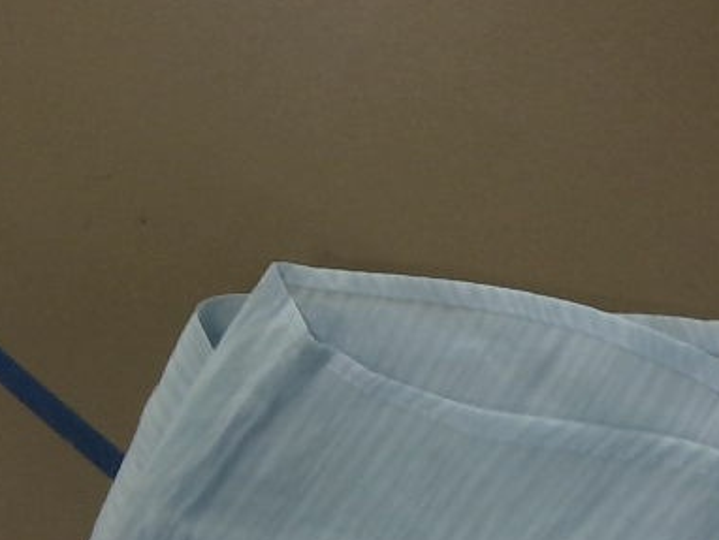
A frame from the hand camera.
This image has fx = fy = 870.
Operator: Compute the depth of pixel (140, 19) in camera coordinates. I need it in millimeters.
Robot: 311
Operator: In terms of depth, which comes first from the camera: pixel (149, 136) or pixel (520, 360)?
Robot: pixel (520, 360)
Operator: Camera distance of pixel (704, 151) in millimeters?
Robot: 255
Operator: I'm checking: pixel (516, 286) further than 100 mm from the camera? (yes/no)
Robot: Yes
Operator: Based on this photo, what's the distance between pixel (140, 19) and pixel (625, 27) in millimeters?
Robot: 163
Operator: how about pixel (411, 249), is it farther than 500 mm from the camera
(yes/no)
Robot: No
